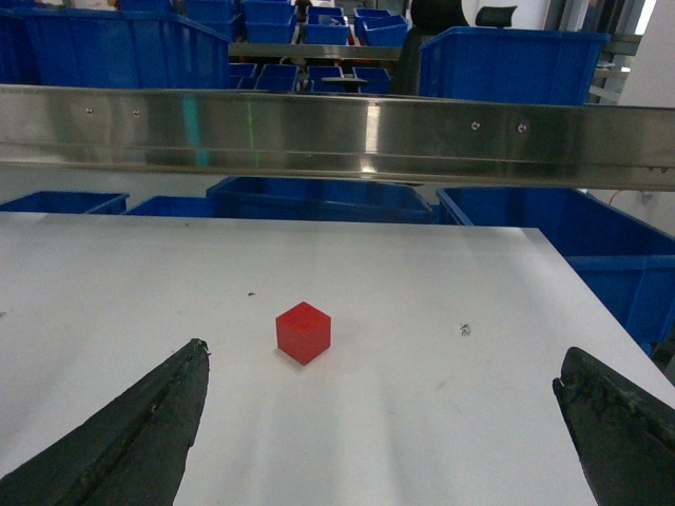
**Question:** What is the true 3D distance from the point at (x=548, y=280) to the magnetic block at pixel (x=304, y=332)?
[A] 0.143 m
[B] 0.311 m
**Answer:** [B]

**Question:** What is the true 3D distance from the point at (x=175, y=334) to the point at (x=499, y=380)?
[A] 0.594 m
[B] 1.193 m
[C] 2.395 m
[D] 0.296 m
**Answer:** [D]

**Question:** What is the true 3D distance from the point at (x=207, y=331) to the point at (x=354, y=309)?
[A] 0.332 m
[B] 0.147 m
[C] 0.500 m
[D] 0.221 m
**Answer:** [B]

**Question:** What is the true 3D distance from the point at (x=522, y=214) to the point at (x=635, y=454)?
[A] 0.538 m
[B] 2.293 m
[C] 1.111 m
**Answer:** [C]

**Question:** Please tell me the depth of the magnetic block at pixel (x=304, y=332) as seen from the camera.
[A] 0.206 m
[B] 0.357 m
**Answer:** [B]

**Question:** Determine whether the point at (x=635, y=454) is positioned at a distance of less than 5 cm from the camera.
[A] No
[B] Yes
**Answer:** [A]

